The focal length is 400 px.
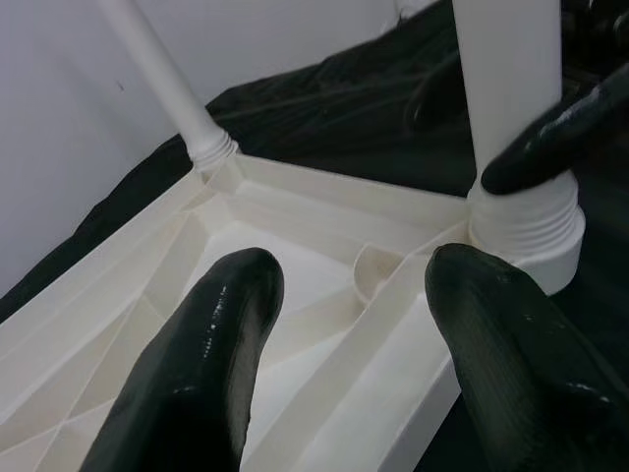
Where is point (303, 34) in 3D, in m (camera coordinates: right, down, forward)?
(-0.029, -0.413, 0.822)

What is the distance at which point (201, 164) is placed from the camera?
1.368ft

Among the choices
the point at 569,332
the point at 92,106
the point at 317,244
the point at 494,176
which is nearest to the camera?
the point at 569,332

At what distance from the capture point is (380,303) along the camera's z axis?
0.196 meters

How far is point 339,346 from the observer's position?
0.189 m

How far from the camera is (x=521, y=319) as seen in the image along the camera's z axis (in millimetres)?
65

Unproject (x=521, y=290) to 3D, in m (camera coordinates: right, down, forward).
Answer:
(0.036, 0.010, 0.070)

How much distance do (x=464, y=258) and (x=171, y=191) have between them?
371 millimetres

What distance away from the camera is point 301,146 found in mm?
483

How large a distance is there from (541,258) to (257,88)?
25.02 inches

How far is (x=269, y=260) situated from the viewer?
92mm

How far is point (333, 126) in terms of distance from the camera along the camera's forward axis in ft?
1.587

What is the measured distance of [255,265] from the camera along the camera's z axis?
0.084 metres

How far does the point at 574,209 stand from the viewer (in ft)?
0.607

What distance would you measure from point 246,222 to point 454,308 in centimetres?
30.7

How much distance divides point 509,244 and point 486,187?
0.115ft

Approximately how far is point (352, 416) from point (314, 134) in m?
0.372

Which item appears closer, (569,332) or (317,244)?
(569,332)

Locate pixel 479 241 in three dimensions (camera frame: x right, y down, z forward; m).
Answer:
(0.083, 0.003, 0.205)

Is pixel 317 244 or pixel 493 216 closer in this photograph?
pixel 493 216

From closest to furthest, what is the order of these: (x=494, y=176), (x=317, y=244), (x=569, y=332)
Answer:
(x=569, y=332), (x=494, y=176), (x=317, y=244)

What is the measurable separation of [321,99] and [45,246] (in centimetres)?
39.8
